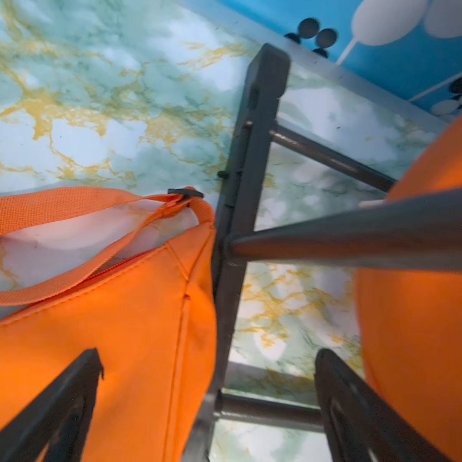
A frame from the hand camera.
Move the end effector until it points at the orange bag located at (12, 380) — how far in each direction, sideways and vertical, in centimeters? left: 9.6, down: 3.9
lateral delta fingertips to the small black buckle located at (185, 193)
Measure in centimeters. left: 1.2
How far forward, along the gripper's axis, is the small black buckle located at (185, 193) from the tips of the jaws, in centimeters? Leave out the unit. 10.3
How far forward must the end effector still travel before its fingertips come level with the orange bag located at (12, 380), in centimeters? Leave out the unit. 1.9
